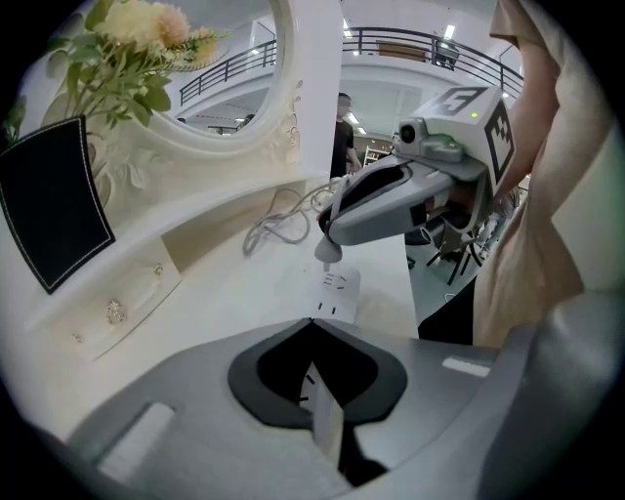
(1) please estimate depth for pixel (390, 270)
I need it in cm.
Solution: 22.8 cm.
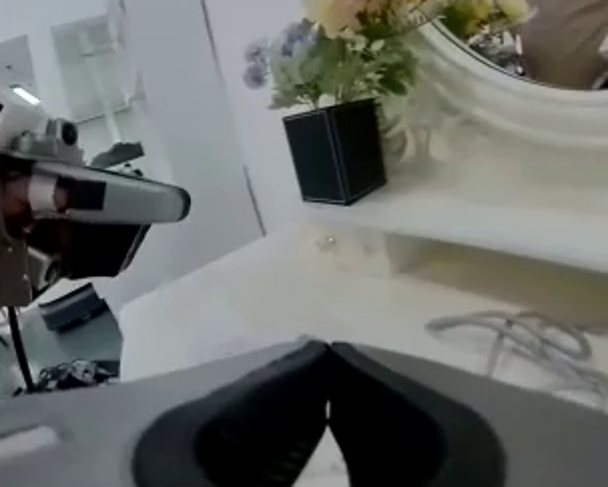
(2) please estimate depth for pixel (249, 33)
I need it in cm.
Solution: 65.8 cm.
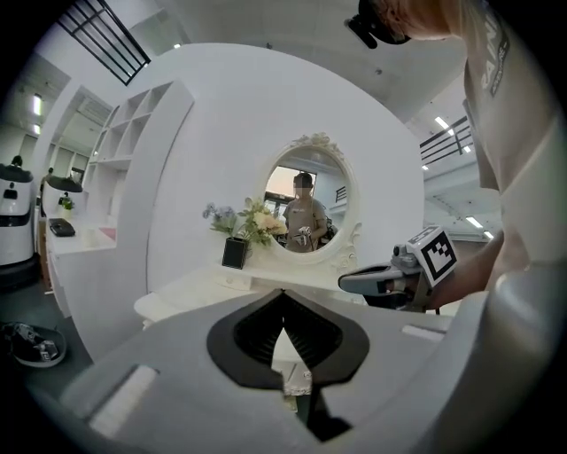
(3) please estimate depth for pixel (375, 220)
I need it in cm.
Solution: 69.8 cm.
